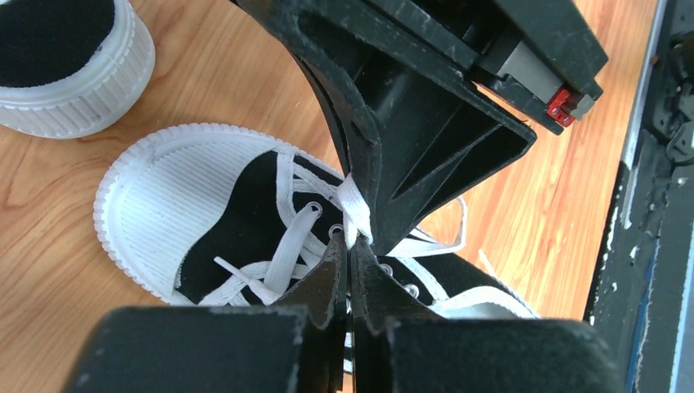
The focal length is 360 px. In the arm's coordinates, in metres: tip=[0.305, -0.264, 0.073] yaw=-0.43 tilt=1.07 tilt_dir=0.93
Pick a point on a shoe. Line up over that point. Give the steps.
Shoe: at (75, 44)
Spot straight below the gripper: (311, 243)
Offset right in the image ~ -0.105 m
Offset up in the image ~ 0.070 m
Image right, in the arm's axes = (cos(yaw), sin(yaw)) = (cos(-0.43), sin(-0.43)) = (0.909, -0.417)
Image up, in the arm's axes = (-sin(yaw), cos(yaw)) = (0.417, 0.909)
Move = offset right * image right + offset up * image up = -0.105 * (0.909, -0.417) + 0.070 * (0.417, 0.909) = (-0.066, 0.107) m
Target = tip + move = (0.305, -0.264) + (-0.066, 0.107) = (0.239, -0.157) m
Length of the move = sqrt((-0.066)**2 + 0.107**2) = 0.126 m
Lined up already (within 0.02 m)? 0.126 >= 0.02, so no
